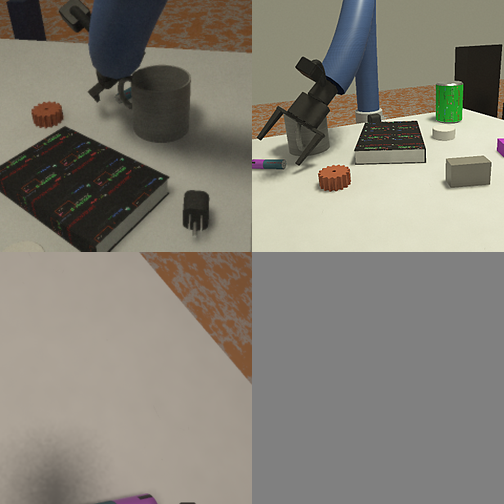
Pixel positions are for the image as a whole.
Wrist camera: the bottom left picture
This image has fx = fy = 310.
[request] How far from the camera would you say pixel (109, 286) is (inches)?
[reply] about 11.6 inches
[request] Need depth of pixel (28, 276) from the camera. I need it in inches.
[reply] about 9.5 inches
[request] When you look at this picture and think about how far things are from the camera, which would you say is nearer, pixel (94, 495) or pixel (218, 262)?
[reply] pixel (94, 495)
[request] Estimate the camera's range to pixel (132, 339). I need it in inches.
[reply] about 10.9 inches
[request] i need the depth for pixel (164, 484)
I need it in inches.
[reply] about 8.6 inches
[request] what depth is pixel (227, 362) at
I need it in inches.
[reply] about 13.5 inches
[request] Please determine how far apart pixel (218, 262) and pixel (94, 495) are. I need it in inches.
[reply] about 85.1 inches
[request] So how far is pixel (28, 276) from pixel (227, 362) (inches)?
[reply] about 8.6 inches
